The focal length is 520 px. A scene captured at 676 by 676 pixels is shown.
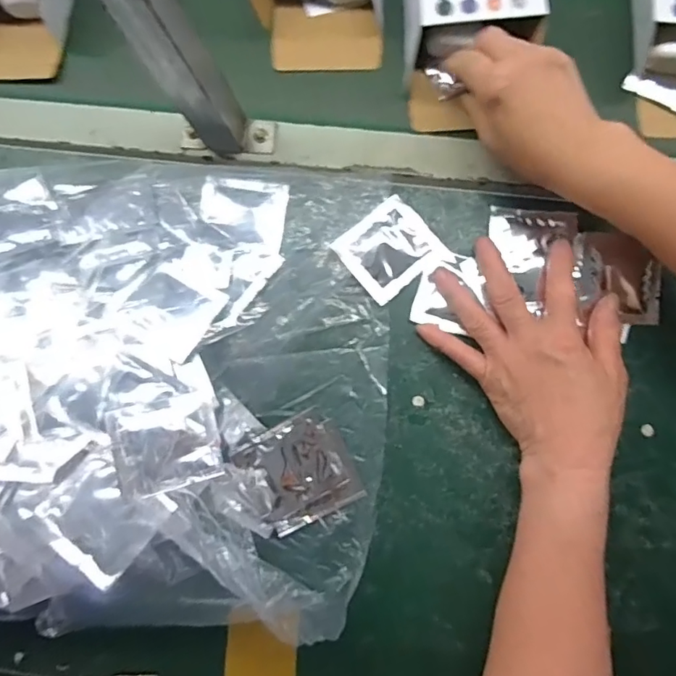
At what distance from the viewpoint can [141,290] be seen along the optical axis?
1.345 ft

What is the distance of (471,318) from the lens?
38.7 cm

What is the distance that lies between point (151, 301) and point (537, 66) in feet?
1.077

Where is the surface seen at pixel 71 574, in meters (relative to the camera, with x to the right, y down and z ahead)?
(-0.165, 0.147, 0.354)

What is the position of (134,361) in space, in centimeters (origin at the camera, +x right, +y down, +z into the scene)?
(-14.4, 1.5, 38.8)

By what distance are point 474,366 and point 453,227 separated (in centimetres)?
11.7

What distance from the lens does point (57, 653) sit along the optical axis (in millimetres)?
412

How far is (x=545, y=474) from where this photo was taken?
13.57 inches

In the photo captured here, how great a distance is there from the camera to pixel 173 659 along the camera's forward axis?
0.403 meters

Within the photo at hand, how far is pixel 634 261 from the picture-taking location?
38.7cm

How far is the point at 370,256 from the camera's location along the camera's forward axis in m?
0.415

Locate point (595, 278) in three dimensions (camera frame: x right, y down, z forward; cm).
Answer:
(20.1, -4.7, 38.8)

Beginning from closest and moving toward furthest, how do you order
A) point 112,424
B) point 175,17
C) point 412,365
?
1. point 175,17
2. point 112,424
3. point 412,365

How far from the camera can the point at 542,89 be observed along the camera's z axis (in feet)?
1.097

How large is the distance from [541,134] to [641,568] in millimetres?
317

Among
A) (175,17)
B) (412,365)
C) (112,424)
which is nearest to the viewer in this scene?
(175,17)

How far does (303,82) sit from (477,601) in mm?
442

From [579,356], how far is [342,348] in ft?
0.578

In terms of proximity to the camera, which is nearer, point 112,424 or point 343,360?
point 112,424

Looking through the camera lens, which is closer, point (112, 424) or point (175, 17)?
point (175, 17)

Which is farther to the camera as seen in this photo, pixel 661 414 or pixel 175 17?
pixel 661 414

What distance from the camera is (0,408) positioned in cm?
38.1

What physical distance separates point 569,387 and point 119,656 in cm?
37.4
